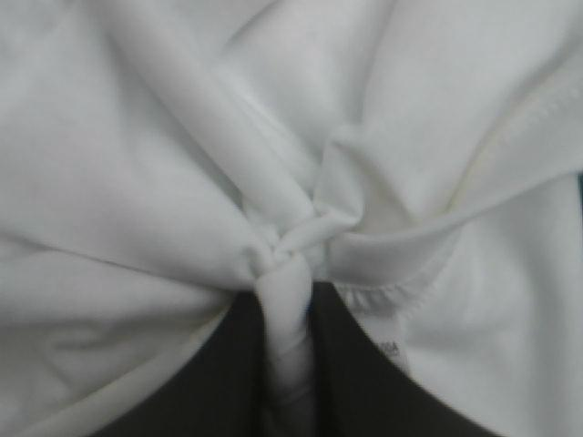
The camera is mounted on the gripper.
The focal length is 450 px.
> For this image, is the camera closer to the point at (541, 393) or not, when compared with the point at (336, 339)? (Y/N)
N
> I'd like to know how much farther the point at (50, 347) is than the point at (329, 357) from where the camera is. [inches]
1.1 in
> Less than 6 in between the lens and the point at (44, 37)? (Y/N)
Y
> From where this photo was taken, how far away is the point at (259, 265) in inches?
4.2 in
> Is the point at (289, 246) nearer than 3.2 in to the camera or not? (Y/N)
N
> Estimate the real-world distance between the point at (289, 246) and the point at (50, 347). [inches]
2.5 in
